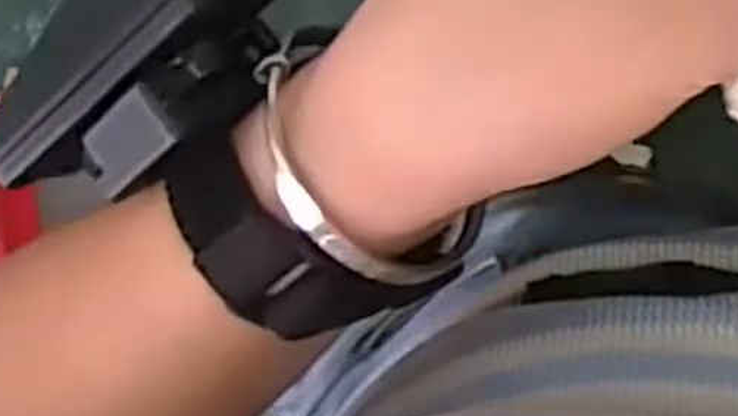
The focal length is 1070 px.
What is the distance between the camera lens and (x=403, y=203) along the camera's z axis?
0.684 feet

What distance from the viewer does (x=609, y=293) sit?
0.343 m

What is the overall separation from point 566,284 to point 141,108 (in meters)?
0.188

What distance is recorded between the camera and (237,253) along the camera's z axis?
222 mm

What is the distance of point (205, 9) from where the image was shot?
214 mm

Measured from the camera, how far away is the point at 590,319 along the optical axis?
1.071 feet

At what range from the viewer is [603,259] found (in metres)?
0.364

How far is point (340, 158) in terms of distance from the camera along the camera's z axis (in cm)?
20.7

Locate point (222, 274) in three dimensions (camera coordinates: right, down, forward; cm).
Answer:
(-2.9, 1.3, 22.5)

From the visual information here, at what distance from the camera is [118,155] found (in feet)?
0.738

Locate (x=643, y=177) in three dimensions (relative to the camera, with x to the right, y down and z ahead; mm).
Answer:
(79, -9, 299)

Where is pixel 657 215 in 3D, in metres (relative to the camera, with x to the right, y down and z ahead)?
(0.118, 0.003, 0.426)

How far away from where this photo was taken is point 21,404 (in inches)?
10.27
